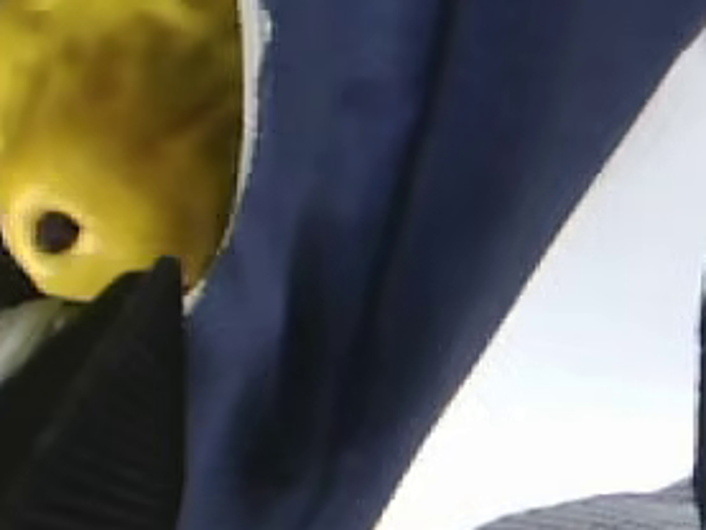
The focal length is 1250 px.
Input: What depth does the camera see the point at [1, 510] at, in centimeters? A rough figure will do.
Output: 8cm
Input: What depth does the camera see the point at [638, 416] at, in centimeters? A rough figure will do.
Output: 28cm
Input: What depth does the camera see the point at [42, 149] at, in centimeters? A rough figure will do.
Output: 15cm
